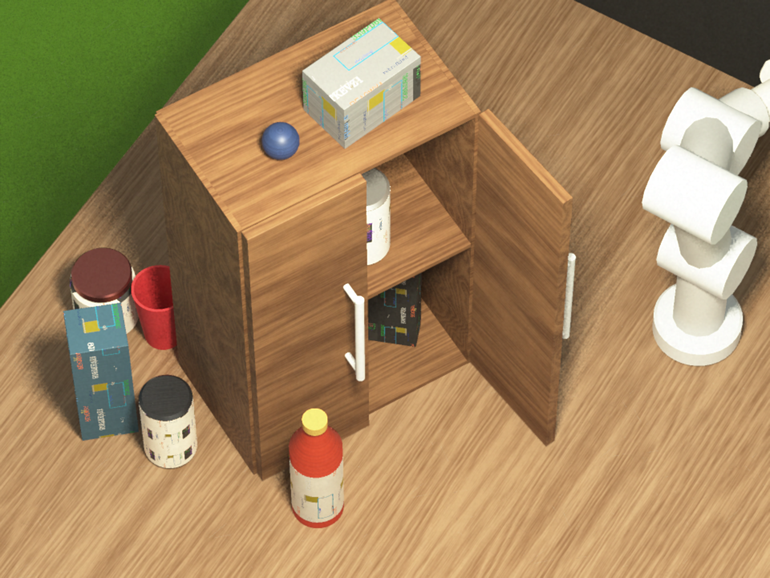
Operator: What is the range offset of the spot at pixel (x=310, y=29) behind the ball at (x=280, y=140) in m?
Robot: 0.8
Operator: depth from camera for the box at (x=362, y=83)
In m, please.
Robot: 3.9
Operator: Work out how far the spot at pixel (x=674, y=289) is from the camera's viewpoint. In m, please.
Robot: 4.4
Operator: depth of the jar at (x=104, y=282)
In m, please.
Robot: 4.4
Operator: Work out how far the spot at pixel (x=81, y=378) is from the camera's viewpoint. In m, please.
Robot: 4.2
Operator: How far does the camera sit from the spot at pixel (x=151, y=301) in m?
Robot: 4.4
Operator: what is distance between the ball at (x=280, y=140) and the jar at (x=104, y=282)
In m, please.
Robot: 0.5
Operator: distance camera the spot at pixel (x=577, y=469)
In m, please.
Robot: 4.3
